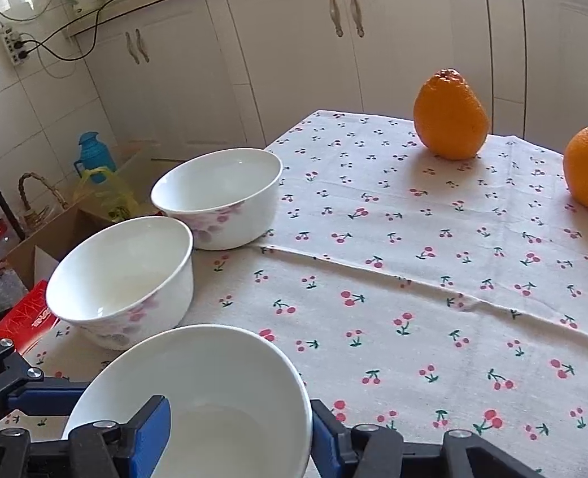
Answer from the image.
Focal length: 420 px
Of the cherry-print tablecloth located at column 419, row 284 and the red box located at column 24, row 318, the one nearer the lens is the cherry-print tablecloth.
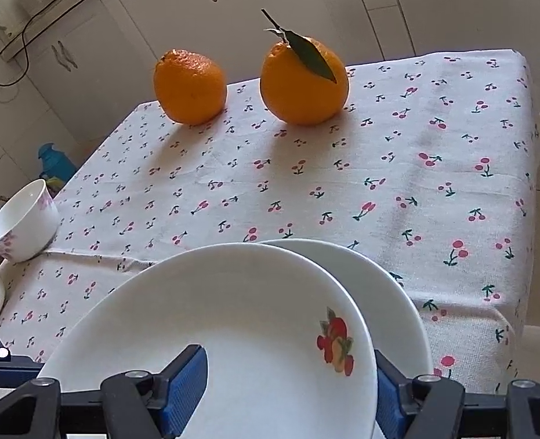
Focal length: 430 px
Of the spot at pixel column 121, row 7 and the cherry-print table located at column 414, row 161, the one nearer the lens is the cherry-print table located at column 414, row 161.
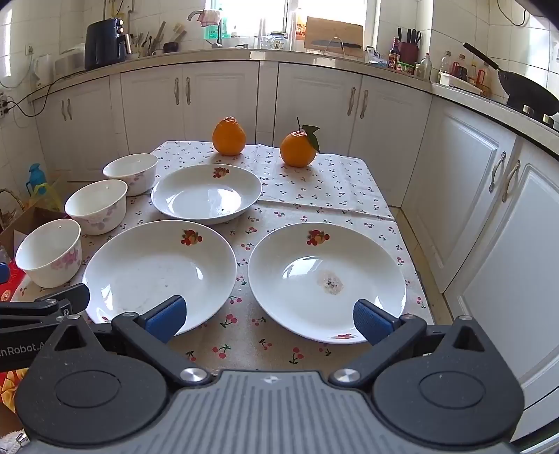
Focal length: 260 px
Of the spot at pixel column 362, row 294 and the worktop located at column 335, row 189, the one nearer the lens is the spot at pixel column 362, row 294.
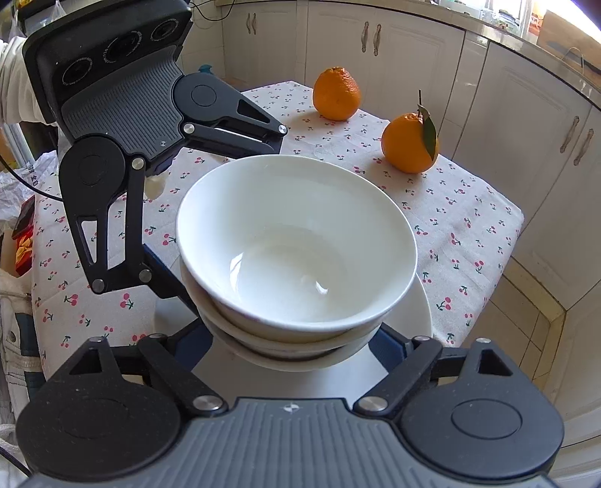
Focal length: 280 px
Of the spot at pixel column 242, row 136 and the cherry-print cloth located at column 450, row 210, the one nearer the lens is the spot at pixel column 242, row 136.
